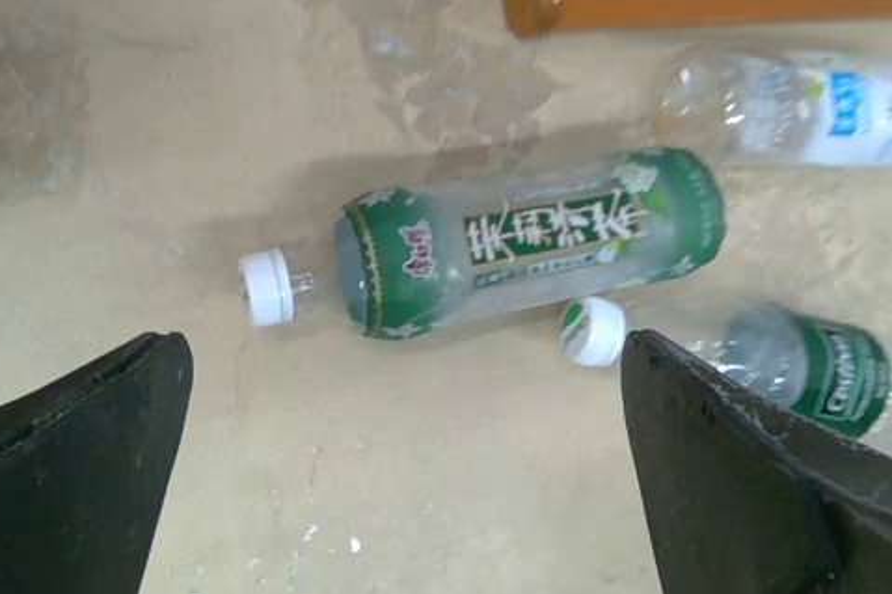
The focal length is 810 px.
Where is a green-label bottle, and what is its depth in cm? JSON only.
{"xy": [446, 254], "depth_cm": 32.3}
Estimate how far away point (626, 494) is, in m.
0.414
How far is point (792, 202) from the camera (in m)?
0.467
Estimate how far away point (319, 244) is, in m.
0.371
